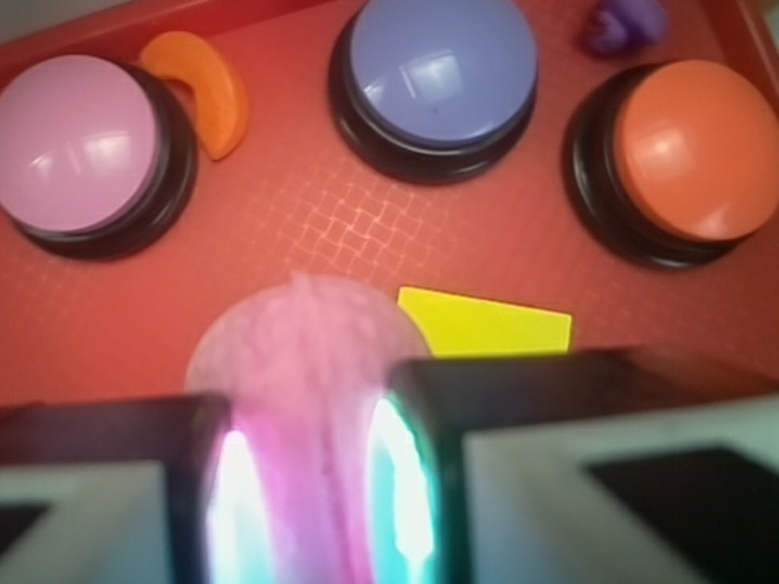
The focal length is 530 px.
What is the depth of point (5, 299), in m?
0.23
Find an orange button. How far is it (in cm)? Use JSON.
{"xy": [700, 152], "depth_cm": 19.1}
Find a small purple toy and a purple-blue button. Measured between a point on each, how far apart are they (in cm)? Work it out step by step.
Small purple toy: at (628, 20), depth ≈ 21.5 cm
Purple-blue button: at (442, 60), depth ≈ 19.7 cm
Gap across the image ≈ 8.8 cm
Depth gap = 21.5 - 19.7 = 1.8 cm
Distance = sqrt(gap across the image^2 + depth gap^2) = sqrt(8.8^2 + 1.8^2) = 9.0 cm
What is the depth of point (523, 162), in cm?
22.9
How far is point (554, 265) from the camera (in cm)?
22.3
